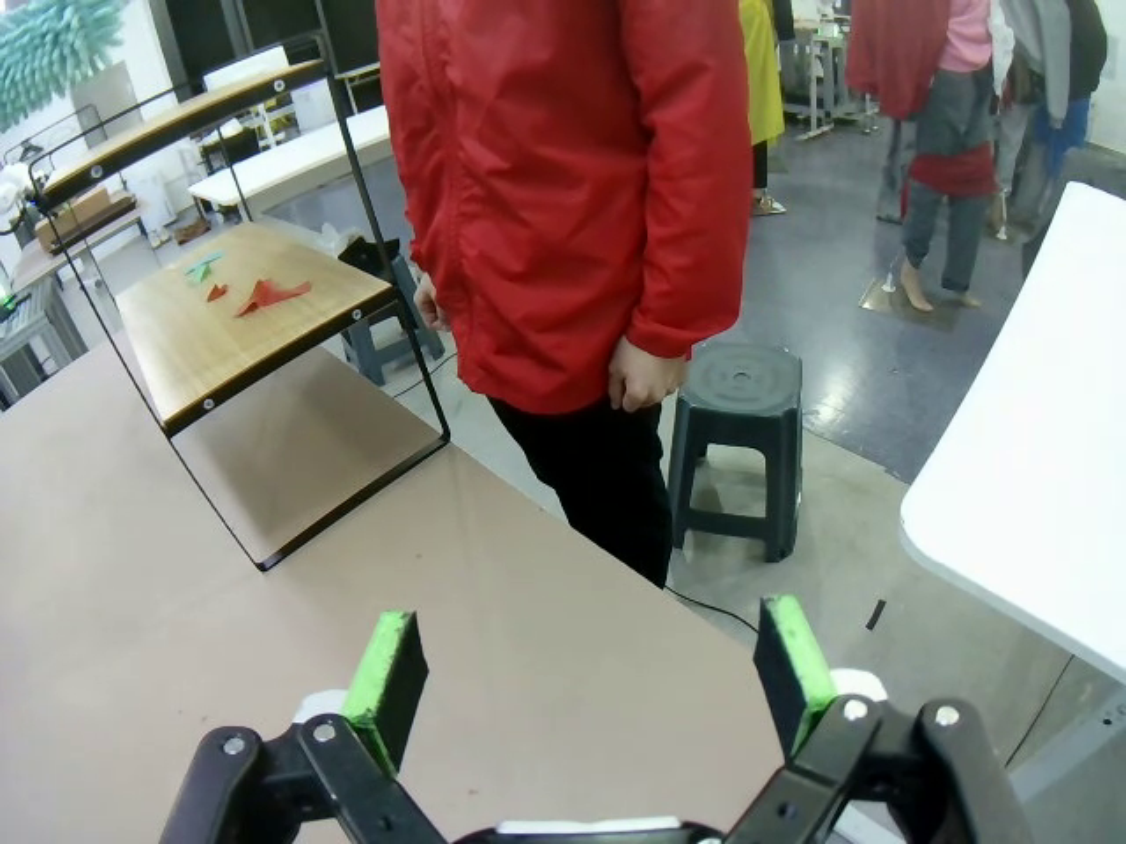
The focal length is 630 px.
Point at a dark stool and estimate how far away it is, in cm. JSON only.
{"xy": [741, 400], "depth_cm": 126.6}
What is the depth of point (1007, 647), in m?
1.07
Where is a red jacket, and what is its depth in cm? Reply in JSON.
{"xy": [572, 136], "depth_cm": 51.2}
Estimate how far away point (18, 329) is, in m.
1.54
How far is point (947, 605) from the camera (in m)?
1.19
